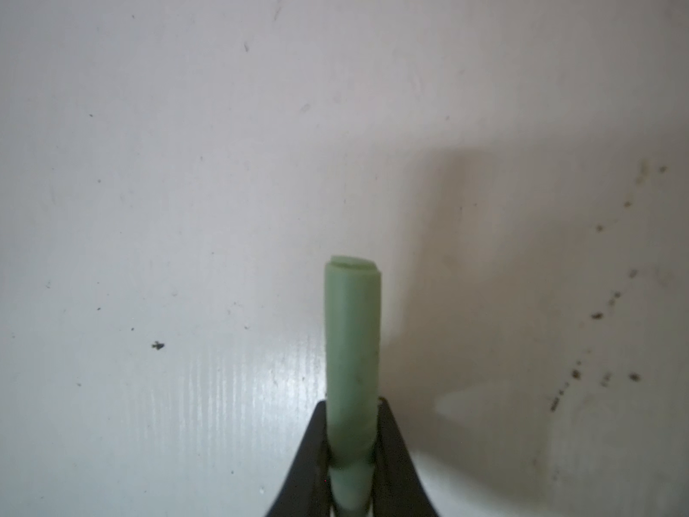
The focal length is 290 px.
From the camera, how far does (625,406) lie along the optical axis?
77 mm

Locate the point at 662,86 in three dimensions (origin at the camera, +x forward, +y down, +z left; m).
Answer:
(0.069, -0.039, -0.078)

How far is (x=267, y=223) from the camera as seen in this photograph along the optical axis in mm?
109

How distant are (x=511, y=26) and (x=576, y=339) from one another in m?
0.082

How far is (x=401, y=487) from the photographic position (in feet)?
0.208

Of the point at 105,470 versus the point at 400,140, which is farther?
the point at 105,470

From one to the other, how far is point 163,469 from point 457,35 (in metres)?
0.204

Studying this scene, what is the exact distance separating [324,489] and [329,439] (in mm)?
10

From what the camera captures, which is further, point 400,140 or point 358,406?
point 400,140

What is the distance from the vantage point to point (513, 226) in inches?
3.25

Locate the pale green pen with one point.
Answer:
[351,335]

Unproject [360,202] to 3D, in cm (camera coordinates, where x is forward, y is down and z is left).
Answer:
(9.6, -1.7, -0.6)

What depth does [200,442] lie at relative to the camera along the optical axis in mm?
132

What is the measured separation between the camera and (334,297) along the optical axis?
0.065 m

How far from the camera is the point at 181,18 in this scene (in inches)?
4.52

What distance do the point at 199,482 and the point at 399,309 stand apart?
0.122m

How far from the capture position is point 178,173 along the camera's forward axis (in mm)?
121

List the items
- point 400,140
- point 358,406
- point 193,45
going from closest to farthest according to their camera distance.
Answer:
point 358,406, point 400,140, point 193,45
